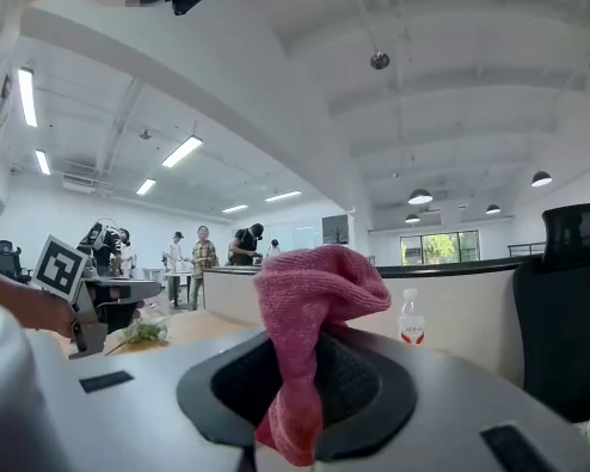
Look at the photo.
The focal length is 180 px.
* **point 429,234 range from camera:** 4.4 m
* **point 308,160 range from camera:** 2.1 m
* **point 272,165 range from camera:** 4.1 m
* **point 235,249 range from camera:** 2.6 m
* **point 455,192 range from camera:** 4.1 m
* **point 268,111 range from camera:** 1.5 m
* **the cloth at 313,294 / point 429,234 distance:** 5.8 m
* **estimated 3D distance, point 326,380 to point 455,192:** 6.4 m
